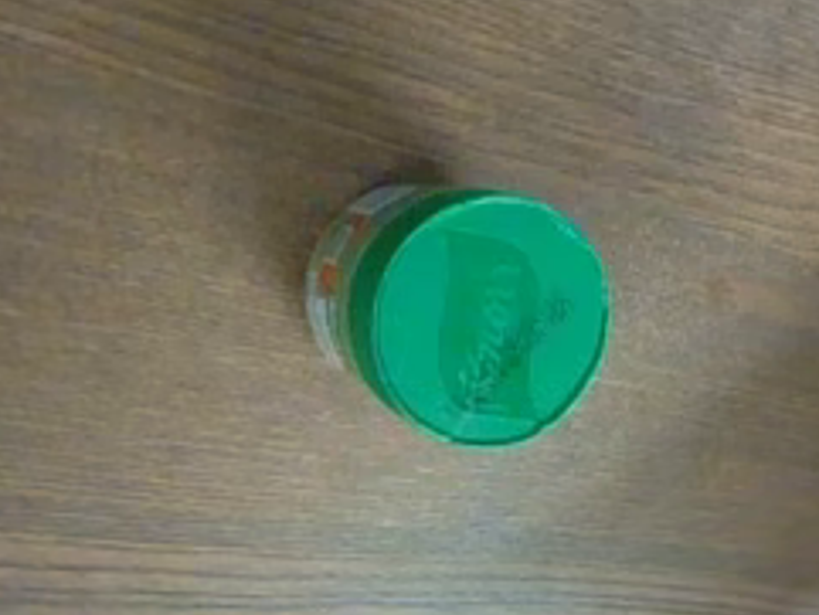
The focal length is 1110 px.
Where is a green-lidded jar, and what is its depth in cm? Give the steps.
Location: (457, 270)
Edge pixels: (447, 440), (466, 193)
Size in pixels = sqrt((466 - 447)**2 + (440 - 193)**2) = 248 px
Actual size ~ 6.3 cm
Distance from the camera = focal length * actual size / size in pixels = 1110 * 6.3 / 248 = 28.2 cm
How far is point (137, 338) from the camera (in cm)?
32.7
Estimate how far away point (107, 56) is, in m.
0.32
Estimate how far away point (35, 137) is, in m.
0.31
